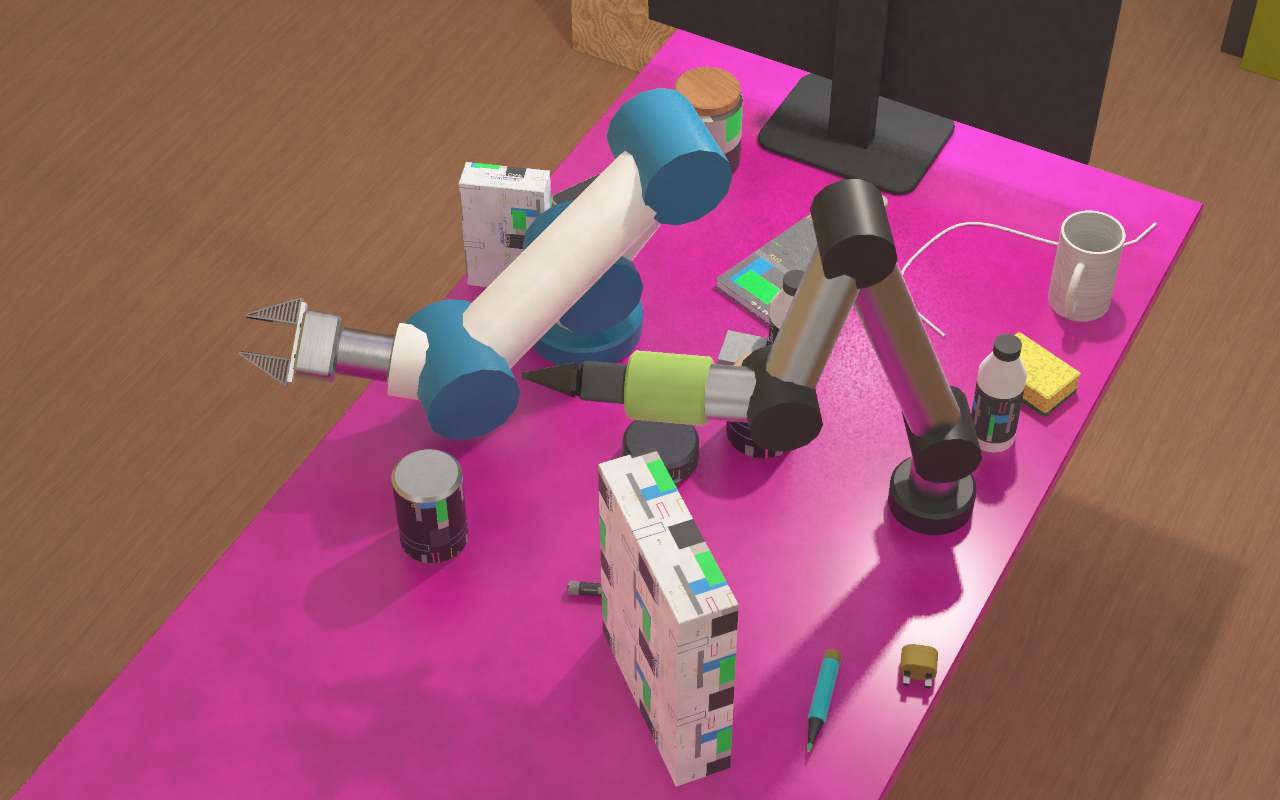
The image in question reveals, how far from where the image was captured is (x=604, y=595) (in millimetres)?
2124

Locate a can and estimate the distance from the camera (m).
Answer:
(430, 506), 2.170 m

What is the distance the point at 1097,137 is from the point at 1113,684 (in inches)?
47.18

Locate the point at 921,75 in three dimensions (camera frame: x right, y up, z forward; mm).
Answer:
(348, 402, 2591)

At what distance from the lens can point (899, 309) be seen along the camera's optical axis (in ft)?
6.672

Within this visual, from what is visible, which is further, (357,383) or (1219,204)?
(1219,204)

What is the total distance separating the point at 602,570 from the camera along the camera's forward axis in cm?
210.0

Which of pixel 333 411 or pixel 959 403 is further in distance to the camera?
pixel 333 411

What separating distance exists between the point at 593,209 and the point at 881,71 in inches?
20.76

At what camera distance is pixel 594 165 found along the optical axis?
2.678 m

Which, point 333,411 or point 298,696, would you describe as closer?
point 298,696

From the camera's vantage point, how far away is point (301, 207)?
12.011 feet

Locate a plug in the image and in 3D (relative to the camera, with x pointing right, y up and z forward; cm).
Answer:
[918, 663], at (28.3, -26.7, 212.4)

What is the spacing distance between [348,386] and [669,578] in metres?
1.573

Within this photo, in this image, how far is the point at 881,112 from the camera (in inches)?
107.54

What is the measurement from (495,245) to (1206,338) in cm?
146.6

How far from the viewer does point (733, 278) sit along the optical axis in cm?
251.9

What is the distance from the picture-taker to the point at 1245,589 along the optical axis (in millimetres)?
3091

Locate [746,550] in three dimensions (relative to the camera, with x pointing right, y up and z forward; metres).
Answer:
(0.115, -0.162, 2.256)
